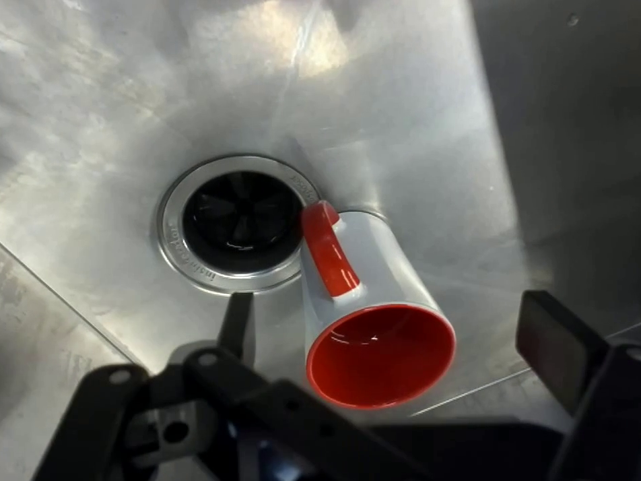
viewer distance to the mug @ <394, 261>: 0.30 m
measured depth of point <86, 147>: 0.29 m
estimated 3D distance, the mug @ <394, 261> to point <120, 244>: 0.19 m
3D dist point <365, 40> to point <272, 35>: 0.05 m
